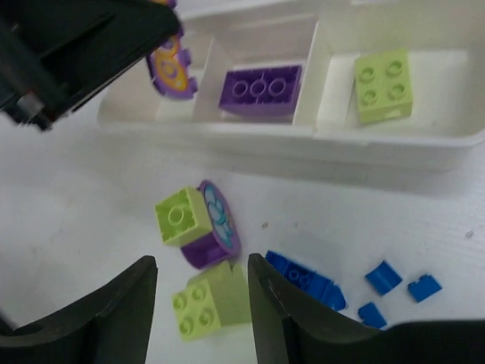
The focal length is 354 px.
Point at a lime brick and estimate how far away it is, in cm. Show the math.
Pixel: (383, 85)
Opposite edges: (378, 53), (388, 121)
Apparent size = √((388 − 378)² + (121 − 53)²) = 69 px
True size ≈ 4.5 cm
Depth = focal length × true size / apparent size = 354 × 4.5 / 69 = 23.1 cm
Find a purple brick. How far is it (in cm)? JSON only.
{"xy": [262, 91], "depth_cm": 26.4}
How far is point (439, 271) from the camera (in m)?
0.207
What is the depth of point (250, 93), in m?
0.275
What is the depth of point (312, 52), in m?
0.234
